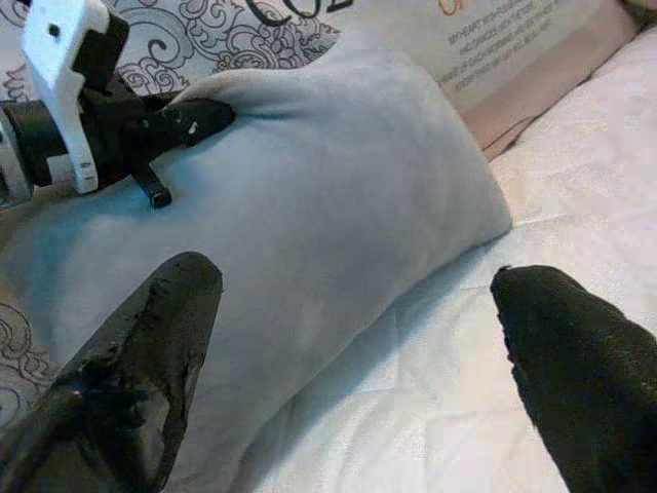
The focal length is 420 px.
Guess how far the cushion at (329, 226) is from the lens. Round it.
The cushion at (329, 226) lies at roughly 29 centimetres from the camera.

Guess how far the surface at (481, 222) is from the lens. Round it.
The surface at (481, 222) lies at roughly 38 centimetres from the camera.

Guess how far the surface at (49, 333) is from the lens. Round it.
The surface at (49, 333) lies at roughly 26 centimetres from the camera.

Guess how far the surface at (186, 184) is from the lens. Round it.
The surface at (186, 184) lies at roughly 27 centimetres from the camera.

Guess how far the surface at (203, 136) is from the lens. Round it.
The surface at (203, 136) lies at roughly 29 centimetres from the camera.

Guess how far the surface at (540, 274) is from the lens. Round it.
The surface at (540, 274) lies at roughly 9 centimetres from the camera.

Distance, the cushion at (329, 226) to the surface at (540, 274)? Round it.
Taking depth into account, the cushion at (329, 226) and the surface at (540, 274) are 21 centimetres apart.

